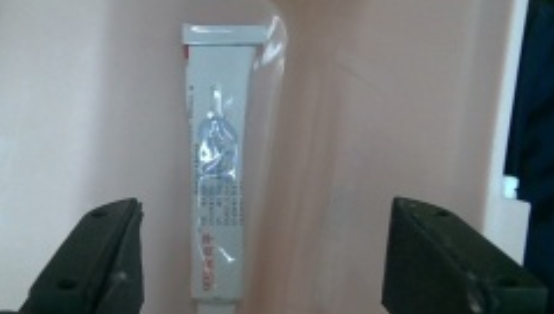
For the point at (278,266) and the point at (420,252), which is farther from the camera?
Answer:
the point at (278,266)
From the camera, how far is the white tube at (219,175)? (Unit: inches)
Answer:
approx. 7.9 in
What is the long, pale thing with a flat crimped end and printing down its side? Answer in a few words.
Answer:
A squeezable tube in clear plastic
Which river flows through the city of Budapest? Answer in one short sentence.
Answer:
The Danube flows through Budapest.
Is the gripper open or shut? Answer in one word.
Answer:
Open
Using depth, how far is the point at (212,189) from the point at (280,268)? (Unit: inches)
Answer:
approx. 1.7 in
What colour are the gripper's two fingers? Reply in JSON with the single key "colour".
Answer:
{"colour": "black"}
